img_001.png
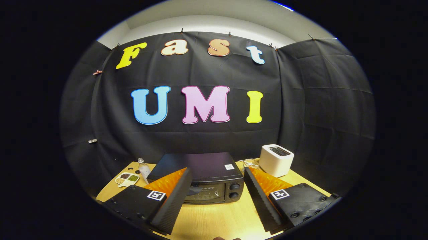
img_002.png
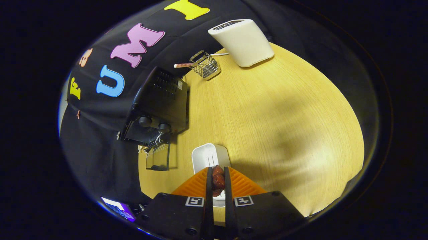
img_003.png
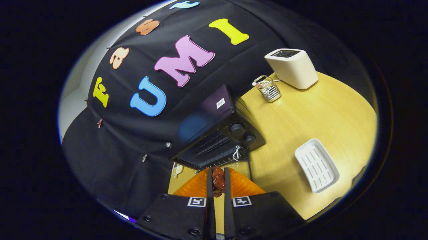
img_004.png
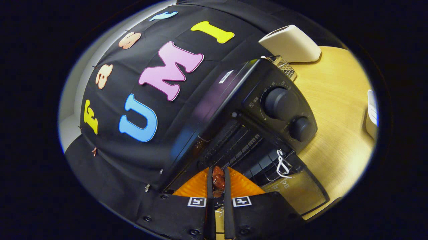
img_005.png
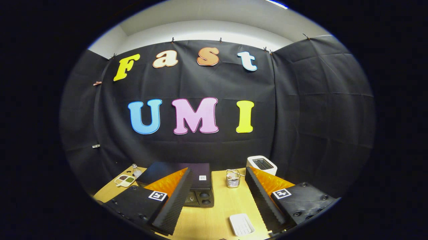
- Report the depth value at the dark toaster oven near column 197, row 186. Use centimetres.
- 33.1 centimeters from the camera.
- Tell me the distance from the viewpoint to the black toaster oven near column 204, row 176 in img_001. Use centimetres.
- Looks like 31.0 centimeters.
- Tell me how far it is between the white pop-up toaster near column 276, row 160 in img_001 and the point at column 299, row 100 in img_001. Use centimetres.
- Around 74.2 centimeters.
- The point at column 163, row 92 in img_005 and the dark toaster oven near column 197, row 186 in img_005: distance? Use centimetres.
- They're about 78.9 centimeters apart.
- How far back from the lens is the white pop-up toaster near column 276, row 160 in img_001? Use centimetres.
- 46.2 centimeters, roughly.
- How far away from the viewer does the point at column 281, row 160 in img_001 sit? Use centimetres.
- Depth: 43.5 centimeters.
